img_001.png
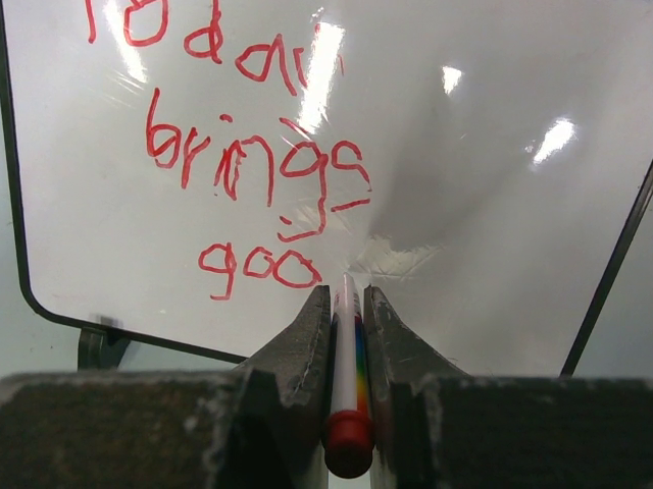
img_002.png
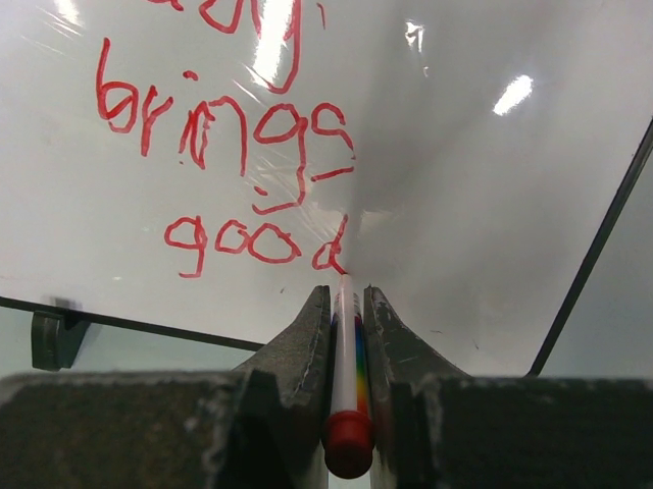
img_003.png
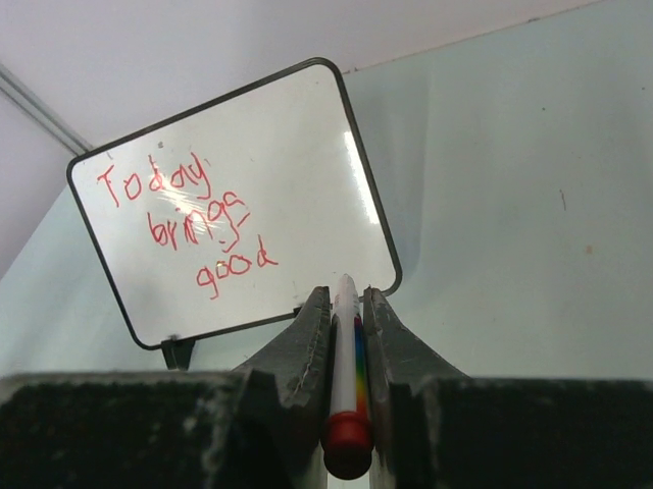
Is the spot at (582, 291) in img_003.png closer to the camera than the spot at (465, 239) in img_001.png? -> no
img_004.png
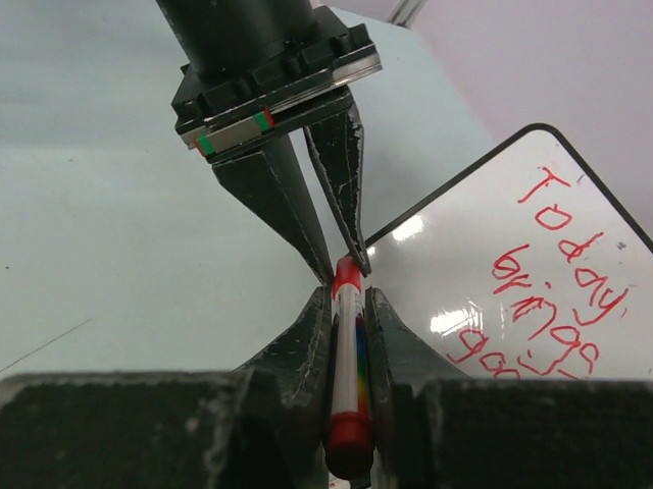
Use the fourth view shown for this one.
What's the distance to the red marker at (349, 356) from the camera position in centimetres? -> ~10.0 centimetres
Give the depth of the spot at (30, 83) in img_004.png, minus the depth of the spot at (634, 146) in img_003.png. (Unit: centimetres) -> -5.3 centimetres
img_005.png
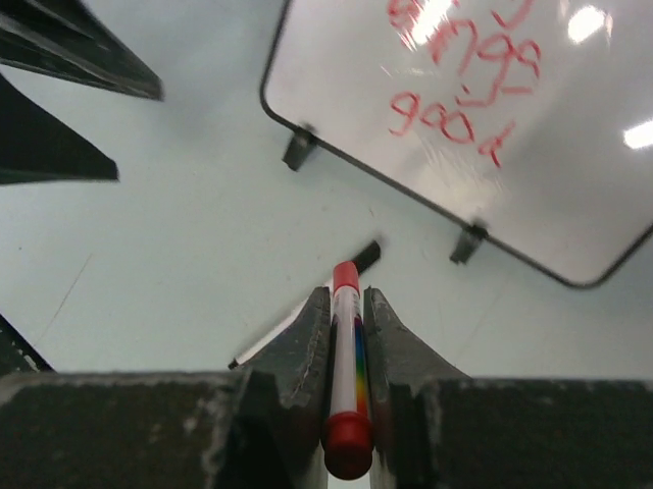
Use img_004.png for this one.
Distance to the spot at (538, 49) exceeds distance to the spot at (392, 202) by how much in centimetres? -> ~17.1 centimetres
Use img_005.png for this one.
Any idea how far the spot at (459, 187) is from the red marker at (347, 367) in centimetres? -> ~25.2 centimetres
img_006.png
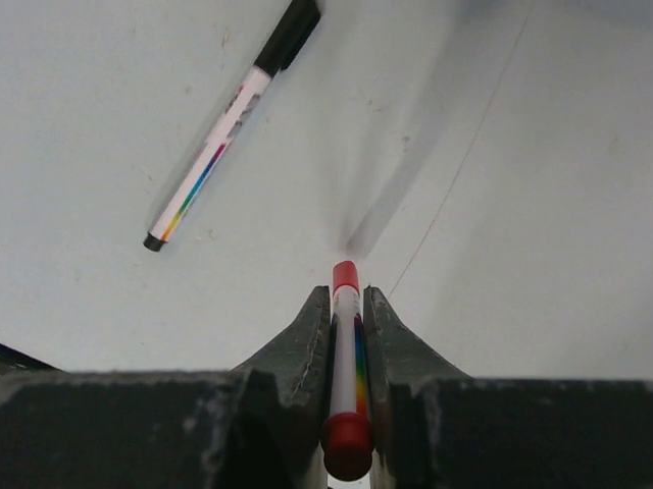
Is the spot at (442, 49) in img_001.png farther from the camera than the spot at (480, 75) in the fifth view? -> no
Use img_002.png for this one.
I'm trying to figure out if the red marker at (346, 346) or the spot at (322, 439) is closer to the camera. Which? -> the spot at (322, 439)
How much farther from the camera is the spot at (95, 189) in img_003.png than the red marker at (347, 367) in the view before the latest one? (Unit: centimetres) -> 35.1 centimetres
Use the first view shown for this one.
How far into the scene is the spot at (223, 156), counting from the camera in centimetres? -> ~20.7 centimetres
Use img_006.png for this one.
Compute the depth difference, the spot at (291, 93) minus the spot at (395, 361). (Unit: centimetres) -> ~12.9 centimetres
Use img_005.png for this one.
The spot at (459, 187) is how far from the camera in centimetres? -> ~31.8 centimetres
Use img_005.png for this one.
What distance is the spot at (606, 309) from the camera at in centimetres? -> ~33.2 centimetres
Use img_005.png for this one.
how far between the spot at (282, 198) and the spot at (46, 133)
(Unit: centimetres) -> ~16.0 centimetres
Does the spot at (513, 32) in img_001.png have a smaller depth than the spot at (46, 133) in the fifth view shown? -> yes
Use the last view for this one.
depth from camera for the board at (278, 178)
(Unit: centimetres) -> ~21.8 centimetres
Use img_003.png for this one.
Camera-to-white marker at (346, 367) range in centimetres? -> ~9.4 centimetres
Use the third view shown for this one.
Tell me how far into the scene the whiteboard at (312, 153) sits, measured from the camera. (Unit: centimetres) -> ~37.5 centimetres
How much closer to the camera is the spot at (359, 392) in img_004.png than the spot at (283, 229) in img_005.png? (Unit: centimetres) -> 26.4 centimetres
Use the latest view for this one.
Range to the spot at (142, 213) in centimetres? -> ~22.2 centimetres
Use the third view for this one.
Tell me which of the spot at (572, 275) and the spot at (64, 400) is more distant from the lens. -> the spot at (572, 275)
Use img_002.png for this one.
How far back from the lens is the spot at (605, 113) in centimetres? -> ~16.7 centimetres
